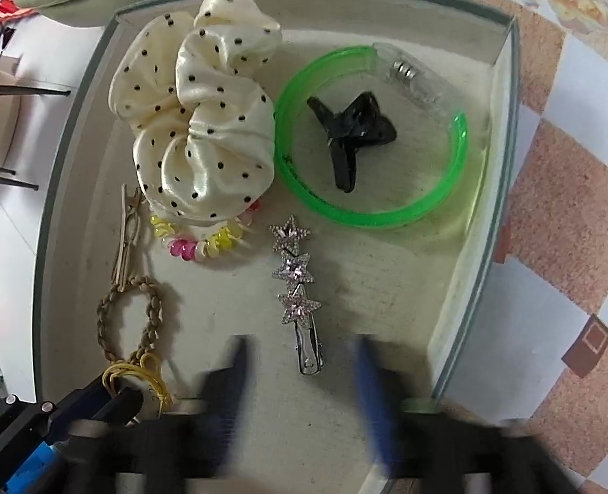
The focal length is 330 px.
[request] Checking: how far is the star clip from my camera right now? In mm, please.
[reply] Approximately 131 mm
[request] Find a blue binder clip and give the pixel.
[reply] Not in the image
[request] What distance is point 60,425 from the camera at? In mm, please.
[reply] Approximately 118 mm
